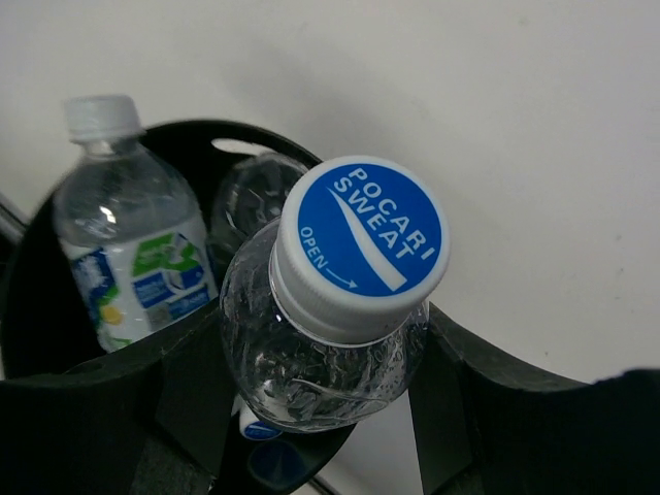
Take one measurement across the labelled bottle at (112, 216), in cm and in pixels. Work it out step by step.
Real span ≈ 6.3 cm
Endpoints: (58, 238), (189, 187)
Apparent span = √((189 - 58)² + (238 - 187)²) = 141 px
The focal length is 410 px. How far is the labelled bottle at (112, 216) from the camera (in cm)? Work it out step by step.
Depth = focal length · real span / apparent span = 410 · 6.3 / 141 = 18.3 cm
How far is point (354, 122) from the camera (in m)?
0.463
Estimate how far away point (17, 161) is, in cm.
46.4
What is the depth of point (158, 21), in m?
0.486
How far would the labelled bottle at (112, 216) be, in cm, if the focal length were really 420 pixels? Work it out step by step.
Depth = focal length · real span / apparent span = 420 · 6.3 / 141 = 18.8 cm
